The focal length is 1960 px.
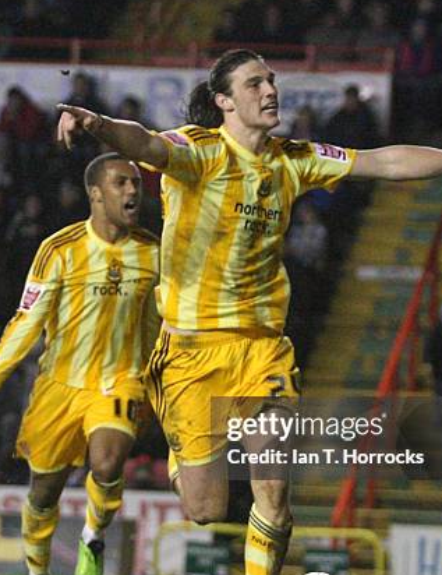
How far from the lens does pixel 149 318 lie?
10580 mm

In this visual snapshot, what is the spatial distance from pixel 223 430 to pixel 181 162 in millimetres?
1198

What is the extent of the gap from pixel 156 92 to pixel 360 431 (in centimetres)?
623

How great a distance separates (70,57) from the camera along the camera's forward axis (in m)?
22.5

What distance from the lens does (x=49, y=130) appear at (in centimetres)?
2049

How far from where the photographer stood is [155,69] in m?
20.3

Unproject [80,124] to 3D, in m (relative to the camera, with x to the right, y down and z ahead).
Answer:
(-0.52, -0.60, 7.23)

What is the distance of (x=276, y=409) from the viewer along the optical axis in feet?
27.8

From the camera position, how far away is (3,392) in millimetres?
18649

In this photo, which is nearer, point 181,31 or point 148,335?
point 148,335

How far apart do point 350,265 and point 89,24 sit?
16.1 feet

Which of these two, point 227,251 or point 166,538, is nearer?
point 227,251

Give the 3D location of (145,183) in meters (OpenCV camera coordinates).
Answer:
(-0.77, -1.07, 20.18)

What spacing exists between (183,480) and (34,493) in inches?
72.3

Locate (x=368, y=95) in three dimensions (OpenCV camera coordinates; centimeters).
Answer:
(150, -194, 1987)

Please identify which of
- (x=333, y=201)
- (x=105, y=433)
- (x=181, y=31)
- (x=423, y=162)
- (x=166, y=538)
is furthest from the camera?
(x=181, y=31)

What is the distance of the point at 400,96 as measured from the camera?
20841mm

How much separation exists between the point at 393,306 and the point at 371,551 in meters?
4.35

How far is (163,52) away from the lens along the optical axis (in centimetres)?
2327

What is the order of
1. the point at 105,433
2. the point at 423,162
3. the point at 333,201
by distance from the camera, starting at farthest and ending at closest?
the point at 333,201
the point at 105,433
the point at 423,162

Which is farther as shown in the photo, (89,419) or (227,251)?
(89,419)

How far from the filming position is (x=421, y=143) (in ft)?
69.7

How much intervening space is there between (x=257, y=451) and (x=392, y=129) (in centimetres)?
1280
